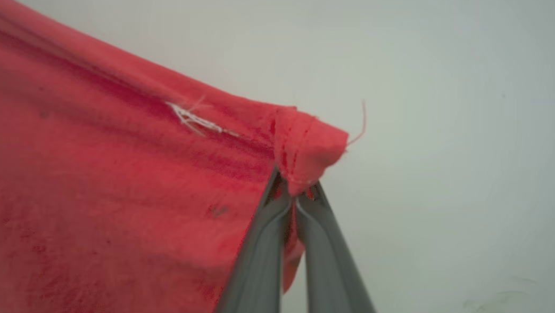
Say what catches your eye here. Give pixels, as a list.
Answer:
- garment [84,176]

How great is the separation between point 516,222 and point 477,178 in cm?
8.0

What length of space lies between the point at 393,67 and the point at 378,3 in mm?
69

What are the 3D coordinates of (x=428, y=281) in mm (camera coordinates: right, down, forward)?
(191, 158, 319)

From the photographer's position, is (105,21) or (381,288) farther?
(381,288)

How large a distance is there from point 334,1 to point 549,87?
0.249 m

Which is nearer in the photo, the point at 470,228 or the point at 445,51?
the point at 445,51

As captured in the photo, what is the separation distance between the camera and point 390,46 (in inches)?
9.81

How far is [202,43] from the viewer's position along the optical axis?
0.266 m

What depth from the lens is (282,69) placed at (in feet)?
0.858

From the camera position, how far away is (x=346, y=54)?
25.2 cm

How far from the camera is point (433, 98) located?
25.5cm

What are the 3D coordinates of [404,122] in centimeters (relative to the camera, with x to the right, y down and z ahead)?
(13.2, -3.5, 26.4)

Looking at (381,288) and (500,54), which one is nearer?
(500,54)

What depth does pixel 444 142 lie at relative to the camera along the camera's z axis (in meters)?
0.265

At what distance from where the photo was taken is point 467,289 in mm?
318

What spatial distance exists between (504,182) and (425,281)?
15.3 centimetres

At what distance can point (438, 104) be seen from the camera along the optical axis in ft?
0.838
